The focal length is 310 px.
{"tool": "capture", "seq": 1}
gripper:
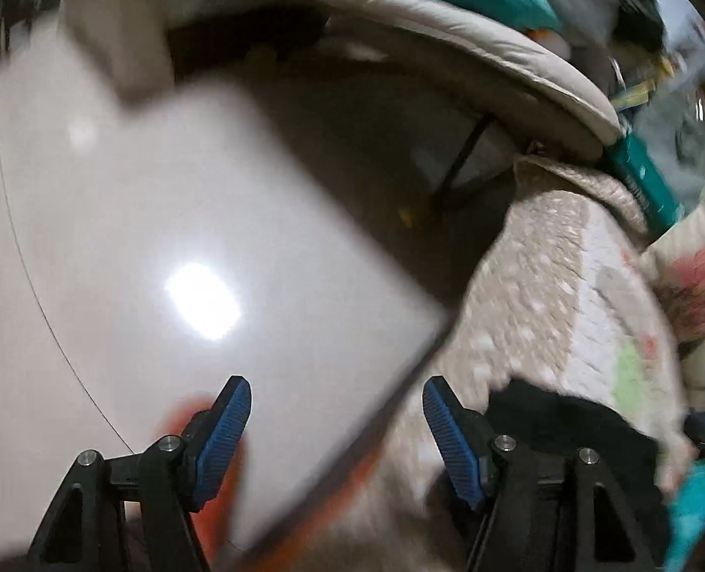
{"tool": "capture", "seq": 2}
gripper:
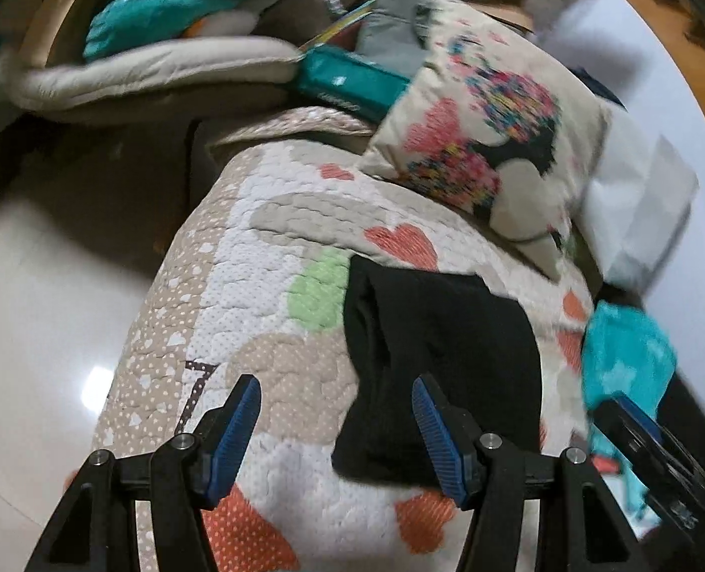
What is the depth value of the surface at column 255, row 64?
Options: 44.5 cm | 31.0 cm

31.0 cm

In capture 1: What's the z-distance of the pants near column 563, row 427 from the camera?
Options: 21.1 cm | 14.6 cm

14.6 cm

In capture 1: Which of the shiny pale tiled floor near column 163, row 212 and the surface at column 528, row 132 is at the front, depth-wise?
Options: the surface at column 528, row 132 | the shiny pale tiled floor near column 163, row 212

the surface at column 528, row 132

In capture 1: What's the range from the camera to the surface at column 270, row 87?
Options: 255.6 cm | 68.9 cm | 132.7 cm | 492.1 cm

68.9 cm

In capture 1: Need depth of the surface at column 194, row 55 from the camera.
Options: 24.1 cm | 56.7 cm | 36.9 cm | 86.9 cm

56.7 cm

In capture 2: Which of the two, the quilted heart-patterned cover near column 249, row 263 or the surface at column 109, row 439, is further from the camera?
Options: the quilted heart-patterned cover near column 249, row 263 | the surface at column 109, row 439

the quilted heart-patterned cover near column 249, row 263

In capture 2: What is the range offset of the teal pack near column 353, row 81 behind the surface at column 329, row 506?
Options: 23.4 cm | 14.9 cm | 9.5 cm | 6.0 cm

23.4 cm

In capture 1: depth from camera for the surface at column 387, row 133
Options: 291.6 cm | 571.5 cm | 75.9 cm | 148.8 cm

75.9 cm

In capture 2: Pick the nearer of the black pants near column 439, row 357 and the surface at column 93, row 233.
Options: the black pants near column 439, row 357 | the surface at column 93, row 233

the black pants near column 439, row 357

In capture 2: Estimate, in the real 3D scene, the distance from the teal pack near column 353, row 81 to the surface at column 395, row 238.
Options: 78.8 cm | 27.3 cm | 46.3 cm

27.3 cm

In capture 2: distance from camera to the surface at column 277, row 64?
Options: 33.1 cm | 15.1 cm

33.1 cm

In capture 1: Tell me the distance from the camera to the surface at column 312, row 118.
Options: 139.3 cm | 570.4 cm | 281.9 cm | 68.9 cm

68.9 cm

